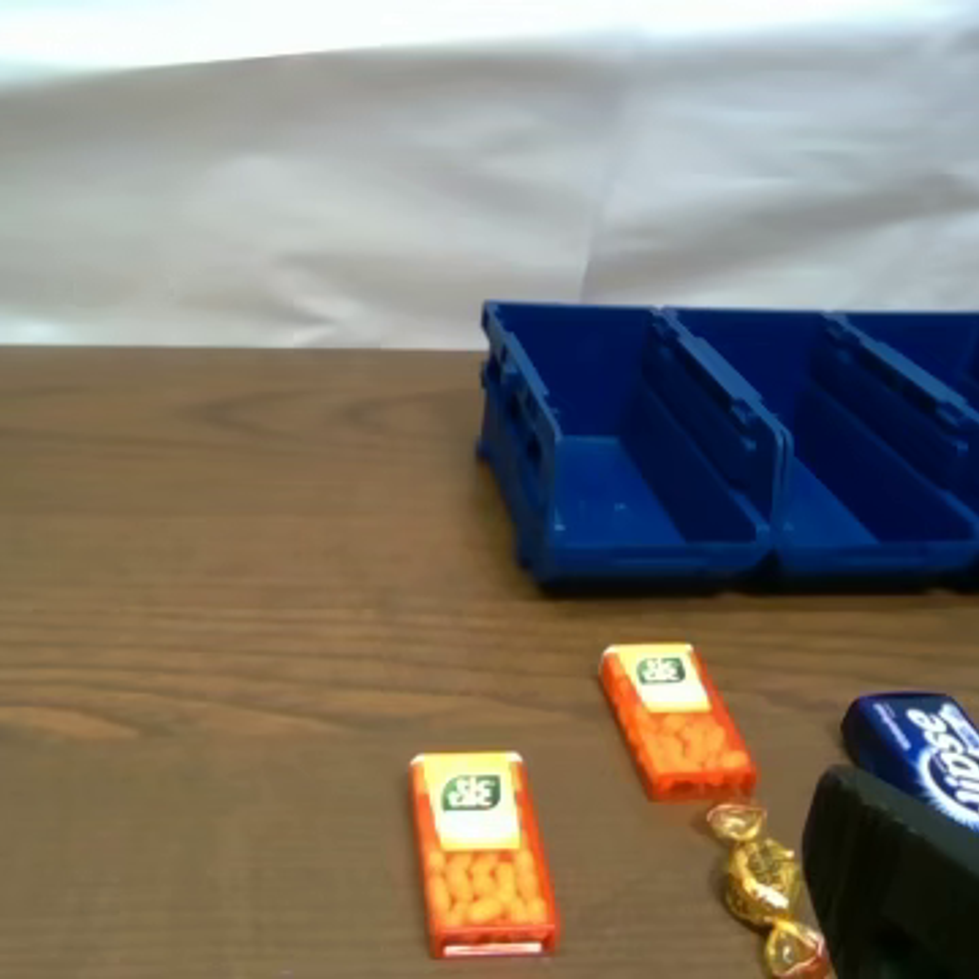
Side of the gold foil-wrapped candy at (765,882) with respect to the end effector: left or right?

right

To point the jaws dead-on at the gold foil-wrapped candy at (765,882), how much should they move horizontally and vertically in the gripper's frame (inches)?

It's 4.6 inches to the right and 6.0 inches down in the gripper's frame.

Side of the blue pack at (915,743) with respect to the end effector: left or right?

right

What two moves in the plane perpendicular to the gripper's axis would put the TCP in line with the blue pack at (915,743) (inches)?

The alignment correction needed for the blue pack at (915,743) in gripper coordinates is 7.0 inches to the right and 5.3 inches down.

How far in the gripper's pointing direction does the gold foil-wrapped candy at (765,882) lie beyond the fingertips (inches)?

Approx. 4.9 inches.

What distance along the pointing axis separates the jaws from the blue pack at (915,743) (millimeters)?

About 168 millimeters, forward only.

